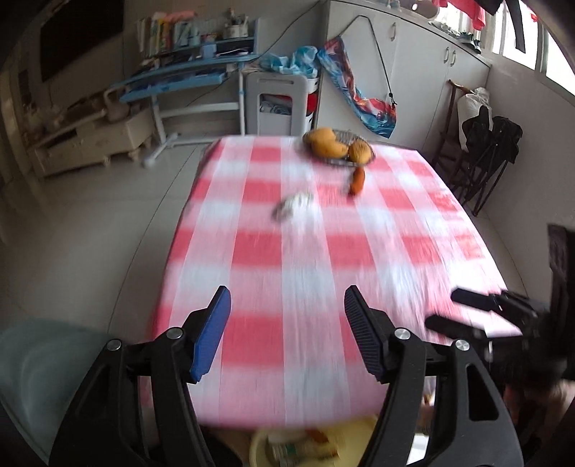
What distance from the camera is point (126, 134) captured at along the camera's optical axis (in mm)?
1027

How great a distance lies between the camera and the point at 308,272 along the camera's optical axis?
0.805 feet

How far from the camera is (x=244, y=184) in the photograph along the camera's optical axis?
0.34 metres

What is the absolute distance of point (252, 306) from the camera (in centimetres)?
21.3

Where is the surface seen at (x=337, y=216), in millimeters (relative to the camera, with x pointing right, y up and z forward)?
(73, 25, 309)

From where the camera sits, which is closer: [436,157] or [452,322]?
[452,322]

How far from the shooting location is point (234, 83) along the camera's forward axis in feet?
3.81

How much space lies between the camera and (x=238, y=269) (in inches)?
9.48

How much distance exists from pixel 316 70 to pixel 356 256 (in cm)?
113.4

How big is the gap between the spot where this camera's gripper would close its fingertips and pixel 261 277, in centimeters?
11.0

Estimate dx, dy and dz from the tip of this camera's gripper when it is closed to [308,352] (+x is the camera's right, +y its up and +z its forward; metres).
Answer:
(0.021, -0.076, 0.053)

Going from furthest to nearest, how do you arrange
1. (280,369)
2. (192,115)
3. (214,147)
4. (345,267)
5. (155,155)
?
(192,115)
(155,155)
(214,147)
(345,267)
(280,369)

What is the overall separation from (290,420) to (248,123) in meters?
1.39

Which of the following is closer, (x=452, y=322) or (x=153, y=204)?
(x=452, y=322)

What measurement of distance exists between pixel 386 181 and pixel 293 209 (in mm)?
200

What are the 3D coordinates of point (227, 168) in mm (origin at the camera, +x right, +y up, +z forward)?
(-103, 114, 369)

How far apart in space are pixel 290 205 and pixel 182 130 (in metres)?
1.57

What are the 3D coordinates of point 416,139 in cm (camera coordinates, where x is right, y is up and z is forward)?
(90.7, 65.7, 125.0)

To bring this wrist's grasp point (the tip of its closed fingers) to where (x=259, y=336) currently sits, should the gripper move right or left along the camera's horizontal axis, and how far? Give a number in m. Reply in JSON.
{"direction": "left", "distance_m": 0.025}

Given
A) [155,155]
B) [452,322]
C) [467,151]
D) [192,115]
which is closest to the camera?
[452,322]

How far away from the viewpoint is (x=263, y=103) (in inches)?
44.64

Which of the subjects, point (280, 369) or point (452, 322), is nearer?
point (452, 322)

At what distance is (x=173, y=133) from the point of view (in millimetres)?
1384

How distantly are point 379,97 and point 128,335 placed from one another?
1.64 metres

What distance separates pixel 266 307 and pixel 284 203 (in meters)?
0.16

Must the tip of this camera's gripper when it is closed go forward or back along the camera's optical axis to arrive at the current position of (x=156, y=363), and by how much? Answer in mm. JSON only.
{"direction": "back", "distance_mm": 75}

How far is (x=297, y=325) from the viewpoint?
0.20 m
